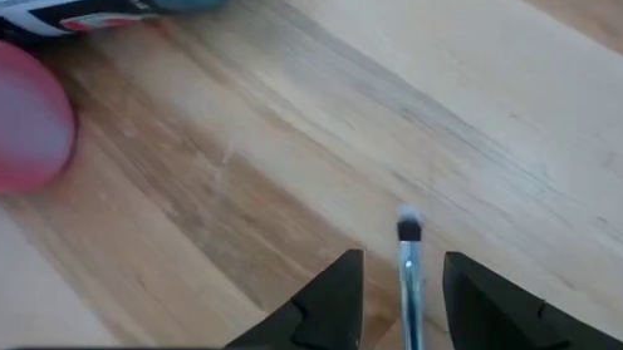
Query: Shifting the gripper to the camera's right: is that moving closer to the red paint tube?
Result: no
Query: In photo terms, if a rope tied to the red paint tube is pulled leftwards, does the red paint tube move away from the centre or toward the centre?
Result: away from the centre
